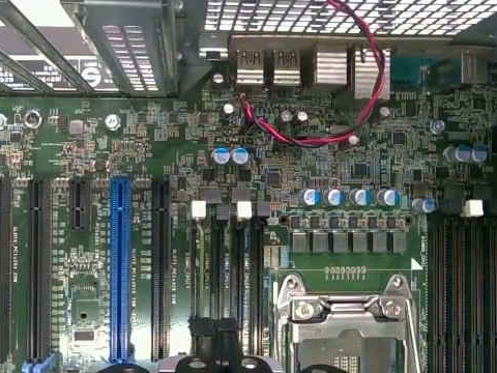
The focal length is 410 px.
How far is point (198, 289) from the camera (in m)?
0.213
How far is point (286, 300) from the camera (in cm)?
21.4
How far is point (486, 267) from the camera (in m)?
0.216
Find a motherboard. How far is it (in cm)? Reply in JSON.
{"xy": [109, 221], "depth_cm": 21.4}
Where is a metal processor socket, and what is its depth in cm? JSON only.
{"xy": [362, 334], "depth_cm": 20.9}
